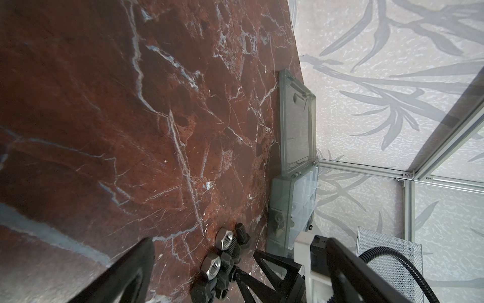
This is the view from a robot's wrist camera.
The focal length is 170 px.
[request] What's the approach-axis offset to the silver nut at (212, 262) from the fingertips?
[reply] The silver nut at (212, 262): 6.8 centimetres.
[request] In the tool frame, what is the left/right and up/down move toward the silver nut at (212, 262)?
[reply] Move 3.4 centimetres to the left and 11.9 centimetres down to align with the silver nut at (212, 262).
